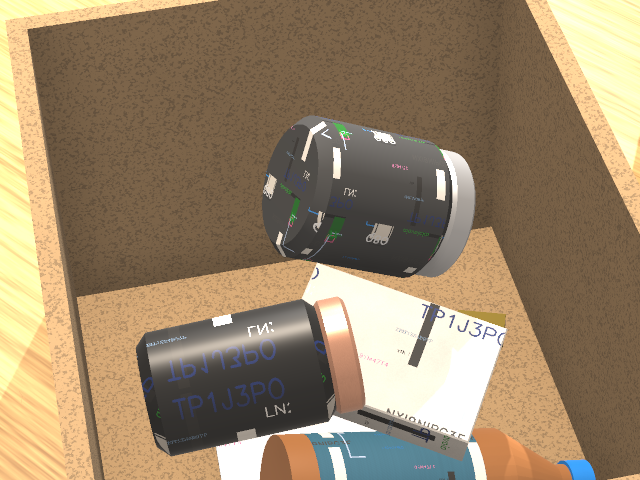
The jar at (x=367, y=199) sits 94.8 centimetres from the camera.
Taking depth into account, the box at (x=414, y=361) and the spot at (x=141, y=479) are 19.6 centimetres apart.
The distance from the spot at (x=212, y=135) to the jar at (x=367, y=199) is 16.8 centimetres.
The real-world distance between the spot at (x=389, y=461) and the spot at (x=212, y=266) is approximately 26.7 centimetres.
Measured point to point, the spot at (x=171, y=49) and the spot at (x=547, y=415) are 31.1 centimetres apart.
